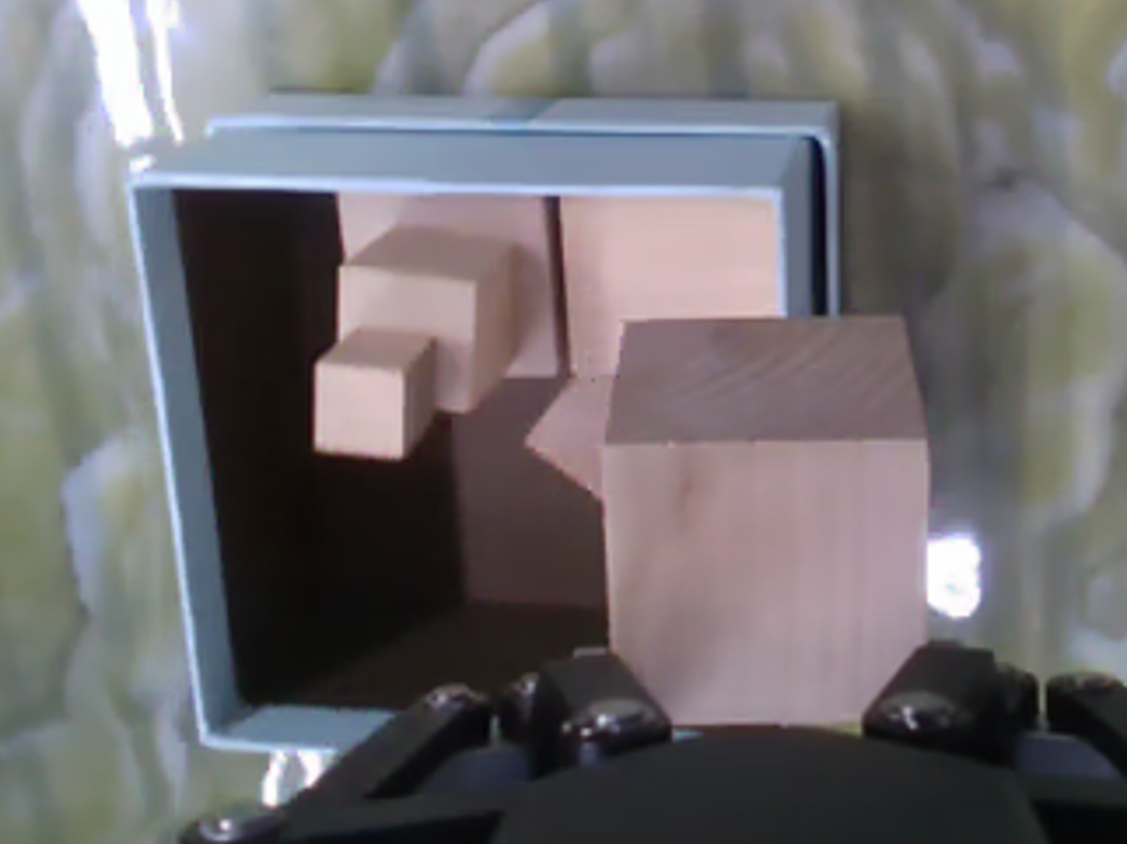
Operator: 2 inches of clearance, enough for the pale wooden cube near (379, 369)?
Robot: Yep
